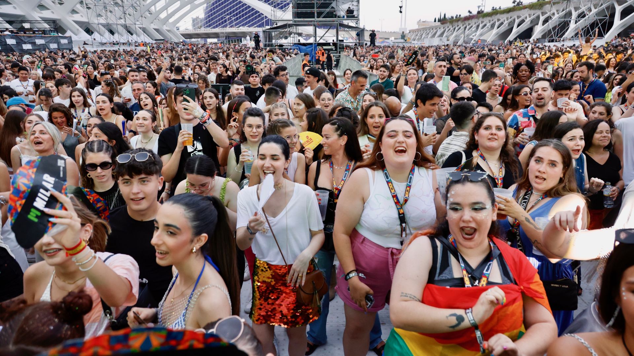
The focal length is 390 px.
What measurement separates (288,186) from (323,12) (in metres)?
29.9

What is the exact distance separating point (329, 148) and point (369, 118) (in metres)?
1.09

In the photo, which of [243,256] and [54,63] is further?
[54,63]

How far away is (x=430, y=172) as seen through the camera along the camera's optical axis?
2703mm

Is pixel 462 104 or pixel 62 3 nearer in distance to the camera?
pixel 462 104

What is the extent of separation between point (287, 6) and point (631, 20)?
55414 mm

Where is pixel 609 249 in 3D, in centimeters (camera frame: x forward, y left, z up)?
(197, -146, -36)

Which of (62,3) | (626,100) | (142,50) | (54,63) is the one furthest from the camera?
(62,3)

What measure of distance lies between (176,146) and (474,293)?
317 cm

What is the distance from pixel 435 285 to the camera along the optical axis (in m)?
1.77

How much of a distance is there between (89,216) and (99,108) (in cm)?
392

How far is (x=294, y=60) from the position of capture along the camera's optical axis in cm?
1747

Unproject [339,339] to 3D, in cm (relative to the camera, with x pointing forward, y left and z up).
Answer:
(342, -20, -140)

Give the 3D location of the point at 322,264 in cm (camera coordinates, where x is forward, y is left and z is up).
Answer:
(316, -5, -69)

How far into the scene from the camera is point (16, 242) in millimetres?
3086

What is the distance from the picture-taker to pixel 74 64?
1313cm

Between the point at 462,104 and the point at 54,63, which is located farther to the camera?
the point at 54,63

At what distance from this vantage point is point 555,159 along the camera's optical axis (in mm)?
2674

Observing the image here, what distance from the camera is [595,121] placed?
156 inches

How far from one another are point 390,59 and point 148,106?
9025mm

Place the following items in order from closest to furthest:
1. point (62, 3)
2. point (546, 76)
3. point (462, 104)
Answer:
1. point (462, 104)
2. point (546, 76)
3. point (62, 3)

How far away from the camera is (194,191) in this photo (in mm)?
3047

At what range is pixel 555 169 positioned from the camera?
2645mm
